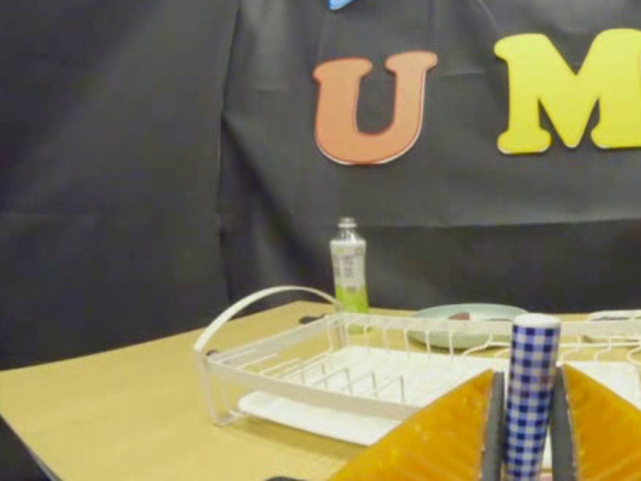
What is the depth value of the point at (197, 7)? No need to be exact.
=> roughly 1073 mm
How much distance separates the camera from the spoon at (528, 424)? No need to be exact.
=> roughly 109 mm
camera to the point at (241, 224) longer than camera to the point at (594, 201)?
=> yes
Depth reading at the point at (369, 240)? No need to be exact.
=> roughly 1002 mm
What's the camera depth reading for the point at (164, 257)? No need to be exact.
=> roughly 1023 mm
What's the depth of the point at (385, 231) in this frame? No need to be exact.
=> roughly 985 mm
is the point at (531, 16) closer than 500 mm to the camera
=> no
